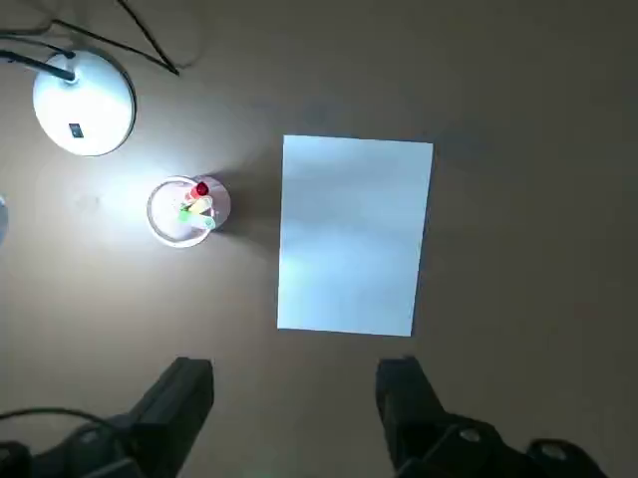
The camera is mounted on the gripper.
Input: In the real world, how wide is the paper sheet?
[1] 20.8 cm
[2] 70.5 cm
[3] 11.3 cm
[4] 38.3 cm
Output: 1
Input: What's the end-to-end length of the paper sheet?
[1] 64.6 cm
[2] 43.7 cm
[3] 29.5 cm
Output: 3
